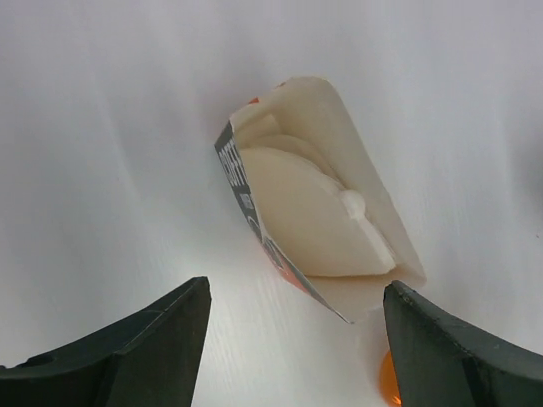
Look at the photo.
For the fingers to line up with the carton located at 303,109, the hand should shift 4 mm right.
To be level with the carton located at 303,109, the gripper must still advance 109 mm.
